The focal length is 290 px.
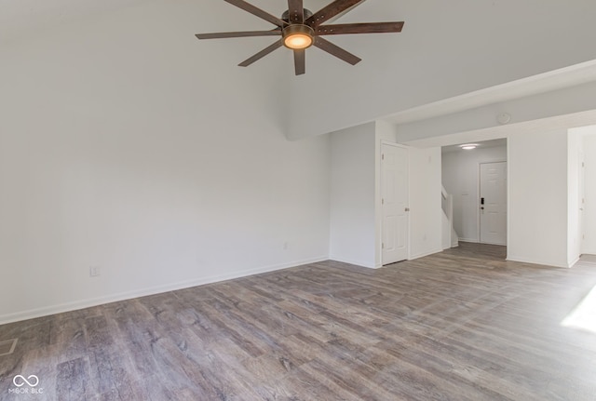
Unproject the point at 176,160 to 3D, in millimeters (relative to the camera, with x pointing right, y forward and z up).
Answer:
(-1631, 3879, 537)

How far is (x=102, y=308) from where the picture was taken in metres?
3.23

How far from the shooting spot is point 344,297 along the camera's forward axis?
349 centimetres

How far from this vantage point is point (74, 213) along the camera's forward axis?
3.20m

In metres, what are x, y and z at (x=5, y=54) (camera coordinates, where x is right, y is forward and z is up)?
(-2.90, 2.86, 1.45)

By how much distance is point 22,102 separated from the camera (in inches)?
116

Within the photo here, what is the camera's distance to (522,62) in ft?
7.93

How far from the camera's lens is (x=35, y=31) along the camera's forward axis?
2.91m

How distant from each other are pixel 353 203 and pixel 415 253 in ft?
5.44

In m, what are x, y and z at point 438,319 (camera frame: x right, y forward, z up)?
(1.38, 2.84, -1.17)

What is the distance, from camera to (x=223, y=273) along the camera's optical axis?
14.2 feet

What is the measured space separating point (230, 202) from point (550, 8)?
401 centimetres

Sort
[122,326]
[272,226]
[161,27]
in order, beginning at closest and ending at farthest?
1. [122,326]
2. [161,27]
3. [272,226]

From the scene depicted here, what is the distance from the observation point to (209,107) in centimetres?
417

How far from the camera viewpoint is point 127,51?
11.5 feet

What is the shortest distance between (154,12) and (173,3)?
30 centimetres

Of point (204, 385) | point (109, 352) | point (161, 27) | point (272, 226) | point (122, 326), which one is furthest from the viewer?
point (272, 226)

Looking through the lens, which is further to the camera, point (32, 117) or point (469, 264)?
point (469, 264)

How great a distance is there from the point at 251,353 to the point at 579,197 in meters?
6.98

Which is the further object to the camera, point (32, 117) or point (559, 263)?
point (559, 263)

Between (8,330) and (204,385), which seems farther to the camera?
(8,330)

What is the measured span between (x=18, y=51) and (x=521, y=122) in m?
5.64

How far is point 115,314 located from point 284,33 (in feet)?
10.6
